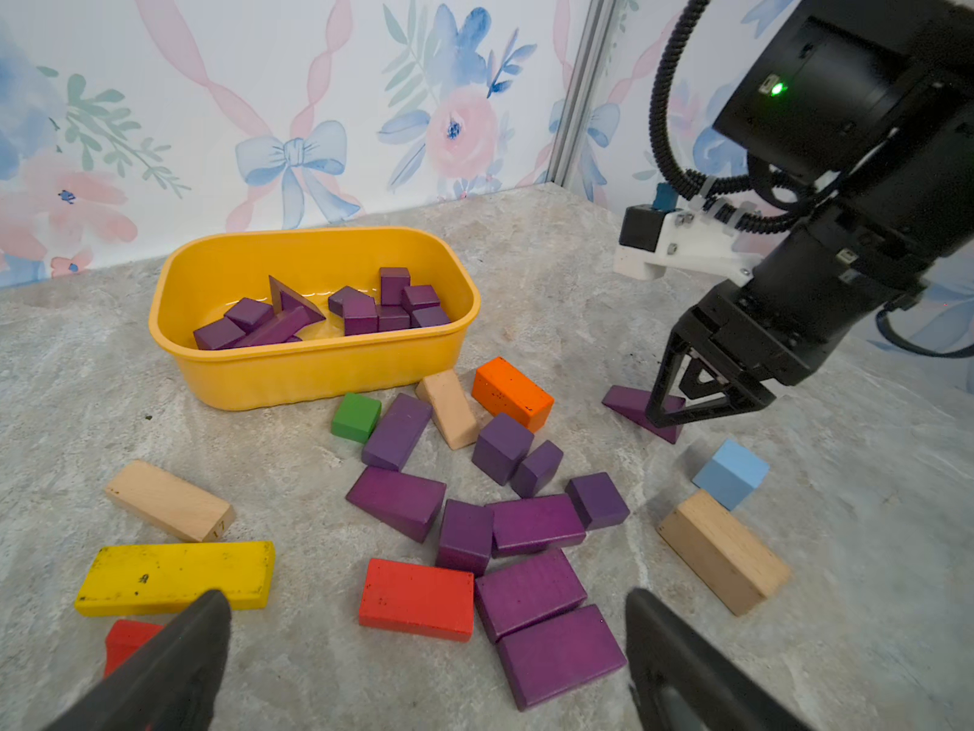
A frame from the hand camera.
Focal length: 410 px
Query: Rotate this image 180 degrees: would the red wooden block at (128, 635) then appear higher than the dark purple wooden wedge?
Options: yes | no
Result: yes
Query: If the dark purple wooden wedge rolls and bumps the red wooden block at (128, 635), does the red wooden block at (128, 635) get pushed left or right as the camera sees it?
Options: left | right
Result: left
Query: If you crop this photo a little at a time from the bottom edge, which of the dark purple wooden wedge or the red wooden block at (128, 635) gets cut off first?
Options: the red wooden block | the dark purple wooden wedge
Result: the red wooden block
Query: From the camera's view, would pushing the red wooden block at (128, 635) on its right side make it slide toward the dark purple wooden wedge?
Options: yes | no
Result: no
